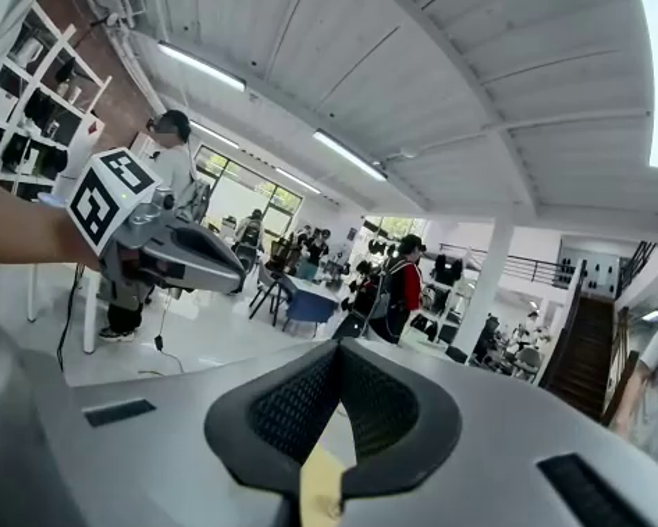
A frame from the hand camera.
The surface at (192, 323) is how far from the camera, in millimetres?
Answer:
Roughly 2003 millimetres
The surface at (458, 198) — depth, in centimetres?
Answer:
Roughly 283.0 centimetres
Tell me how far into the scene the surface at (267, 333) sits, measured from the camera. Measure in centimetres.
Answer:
Roughly 258.5 centimetres
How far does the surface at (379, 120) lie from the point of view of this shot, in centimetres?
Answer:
Roughly 199.9 centimetres
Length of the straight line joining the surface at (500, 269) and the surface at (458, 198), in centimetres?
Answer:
Roughly 127.0 centimetres
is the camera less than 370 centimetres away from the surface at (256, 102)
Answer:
Yep
